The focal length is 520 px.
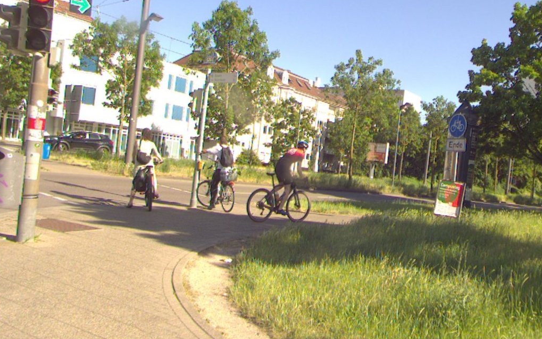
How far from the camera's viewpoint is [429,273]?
650 centimetres

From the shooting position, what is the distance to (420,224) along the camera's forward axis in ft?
33.4

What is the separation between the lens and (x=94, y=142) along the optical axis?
3710 cm

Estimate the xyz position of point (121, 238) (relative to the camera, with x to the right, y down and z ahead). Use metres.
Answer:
(-2.14, 0.97, 8.13)

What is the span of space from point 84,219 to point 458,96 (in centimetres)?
1981

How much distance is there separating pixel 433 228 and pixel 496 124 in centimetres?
1990

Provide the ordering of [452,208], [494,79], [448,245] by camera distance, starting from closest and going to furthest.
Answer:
[448,245], [452,208], [494,79]

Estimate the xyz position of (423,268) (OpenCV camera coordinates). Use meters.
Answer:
(1.95, 1.23, 6.50)

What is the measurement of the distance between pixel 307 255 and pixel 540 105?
19594mm

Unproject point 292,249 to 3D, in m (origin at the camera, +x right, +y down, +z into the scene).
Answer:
(0.35, 1.18, 8.06)

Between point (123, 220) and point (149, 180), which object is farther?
point (149, 180)

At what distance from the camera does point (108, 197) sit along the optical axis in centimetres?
1446

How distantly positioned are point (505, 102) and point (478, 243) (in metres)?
16.4

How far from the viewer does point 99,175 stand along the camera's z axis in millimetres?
21356

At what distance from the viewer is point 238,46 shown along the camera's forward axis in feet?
89.5

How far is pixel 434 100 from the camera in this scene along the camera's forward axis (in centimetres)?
3929

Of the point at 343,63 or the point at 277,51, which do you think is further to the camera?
the point at 343,63

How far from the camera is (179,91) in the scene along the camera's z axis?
66736 millimetres

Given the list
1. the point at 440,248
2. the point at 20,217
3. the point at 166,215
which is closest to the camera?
the point at 440,248

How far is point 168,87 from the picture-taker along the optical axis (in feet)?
214

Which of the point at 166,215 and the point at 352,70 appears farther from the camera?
the point at 352,70

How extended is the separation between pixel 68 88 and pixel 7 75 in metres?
5.98

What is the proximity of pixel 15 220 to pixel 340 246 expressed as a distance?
17.0 feet
